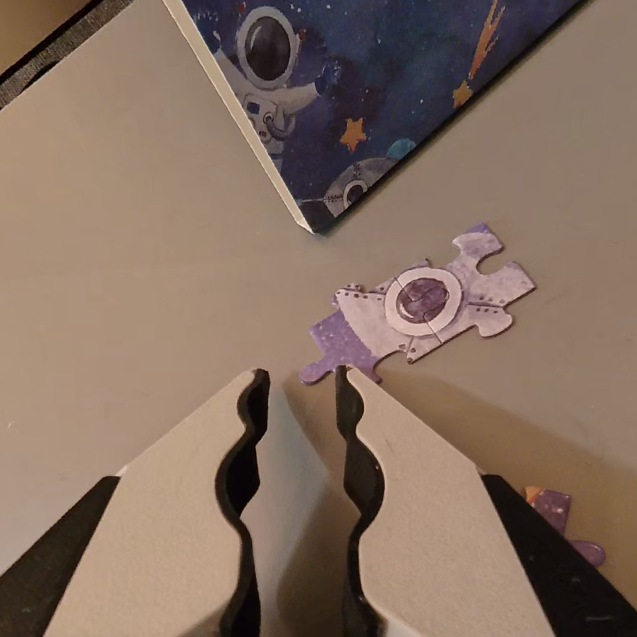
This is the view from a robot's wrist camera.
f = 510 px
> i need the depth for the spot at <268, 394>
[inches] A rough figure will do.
6 in
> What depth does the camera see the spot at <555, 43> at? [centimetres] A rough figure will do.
19 cm
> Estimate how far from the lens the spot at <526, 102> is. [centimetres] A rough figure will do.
18 cm
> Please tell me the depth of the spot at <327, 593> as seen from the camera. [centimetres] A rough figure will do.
13 cm
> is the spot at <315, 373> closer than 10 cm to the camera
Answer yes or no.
no
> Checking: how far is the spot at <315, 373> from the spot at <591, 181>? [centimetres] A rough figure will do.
10 cm
